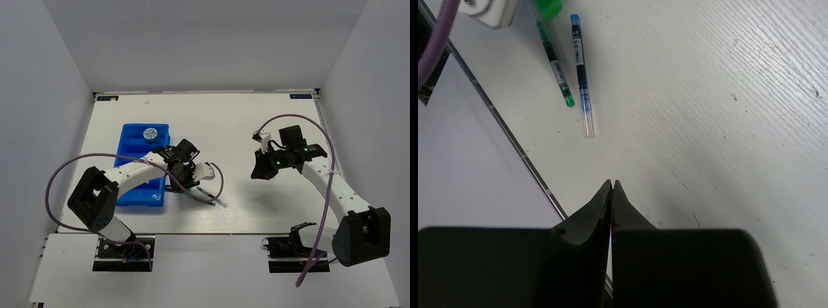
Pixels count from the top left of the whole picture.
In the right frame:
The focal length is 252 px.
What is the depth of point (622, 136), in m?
0.29
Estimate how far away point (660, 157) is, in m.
0.27
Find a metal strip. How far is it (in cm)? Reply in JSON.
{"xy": [512, 138], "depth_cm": 36.6}
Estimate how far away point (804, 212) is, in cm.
21.8
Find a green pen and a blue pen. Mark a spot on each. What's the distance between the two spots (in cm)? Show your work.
Green pen: at (554, 61), depth ≈ 30.5 cm
Blue pen: at (581, 77), depth ≈ 29.1 cm
Offset across the image ≈ 4.3 cm
Depth offset = 30.5 − 29.1 = 1.4 cm
Straight-line distance = √(offset across the image² + depth offset²) = √(4.3² + 1.4²) = 4.5 cm
